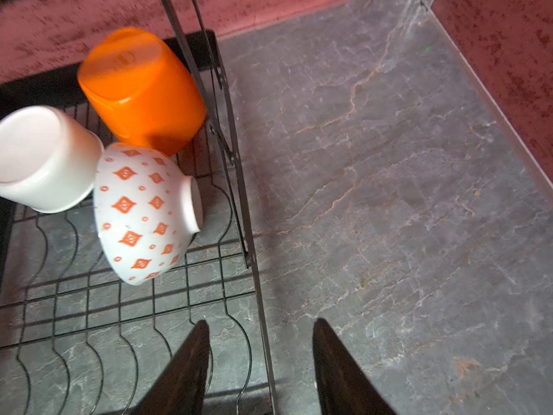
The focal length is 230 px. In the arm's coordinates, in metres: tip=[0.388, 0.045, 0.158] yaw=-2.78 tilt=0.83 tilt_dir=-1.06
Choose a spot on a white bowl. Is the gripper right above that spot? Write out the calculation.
White bowl: pixel (148, 205)
Where the gripper would land: (278, 310)
Offset right in the picture ≈ -0.084 m
Offset up in the picture ≈ 0.070 m
Picture right, in the arm's axes = (cos(yaw), sin(yaw)) = (cos(-2.78), sin(-2.78)) = (-0.935, -0.354)
Picture up, in the arm's axes = (-sin(yaw), cos(yaw)) = (0.354, -0.935)
Move = offset right × picture right + offset up × picture up = -0.084 × (-0.935, -0.354) + 0.070 × (0.354, -0.935) = (0.103, -0.036) m
Target = tip + move = (0.388, 0.045) + (0.103, -0.036) = (0.491, 0.009) m
Distance to move = √(0.103² + (-0.036)²) = 0.109 m
Lined up (within 0.02 m)? 0.109 ≥ 0.02, so no
